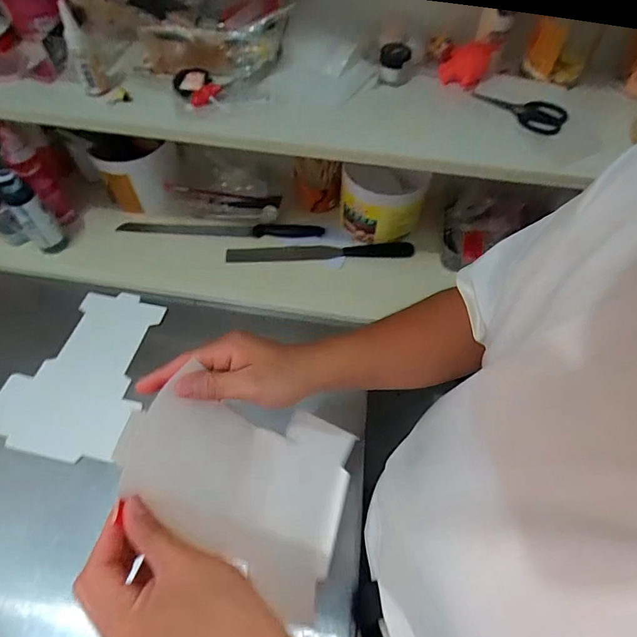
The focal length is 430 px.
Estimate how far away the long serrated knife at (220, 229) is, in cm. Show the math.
Edge pixels: (116, 228), (324, 231)
Physical size parallel to the image plane ~ 38.4 cm
Size in the image = sqrt((324 - 116)**2 + (231 - 228)**2) = 208 px
Distance from the camera = focal length * physical size / size in the image = 430 * 38.4 / 208 = 79.4 cm
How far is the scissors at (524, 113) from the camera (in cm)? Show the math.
Edge pixels: (471, 93), (568, 117)
Physical size parallel to the image plane ~ 12.7 cm
Size in the image = sqrt((568 - 471)**2 + (117 - 93)**2) = 100 px
Distance from the camera = focal length * physical size / size in the image = 430 * 12.7 / 100 = 54.6 cm
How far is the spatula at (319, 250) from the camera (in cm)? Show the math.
Edge pixels: (225, 256), (414, 248)
Physical size parallel to the image plane ~ 32.9 cm
Size in the image = sqrt((414 - 225)**2 + (256 - 248)**2) = 189 px
Distance from the camera = focal length * physical size / size in the image = 430 * 32.9 / 189 = 74.9 cm
